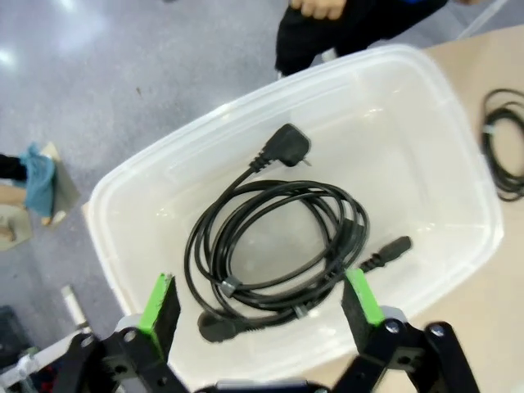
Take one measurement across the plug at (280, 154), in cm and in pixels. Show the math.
True size: about 3.4 cm
Edges: (267, 141), (292, 166)
Apparent size = sqrt((292 - 267)^2 + (166 - 141)^2) = 35 px
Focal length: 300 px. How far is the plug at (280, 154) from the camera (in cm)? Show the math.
Depth = focal length * true size / apparent size = 300 * 3.4 / 35 = 29.1 cm
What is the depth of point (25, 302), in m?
1.286
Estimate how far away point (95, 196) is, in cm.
22.2
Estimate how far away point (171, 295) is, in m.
0.129
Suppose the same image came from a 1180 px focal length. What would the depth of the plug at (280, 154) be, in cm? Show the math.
Depth = focal length * true size / apparent size = 1180 * 3.4 / 35 = 114.6 cm
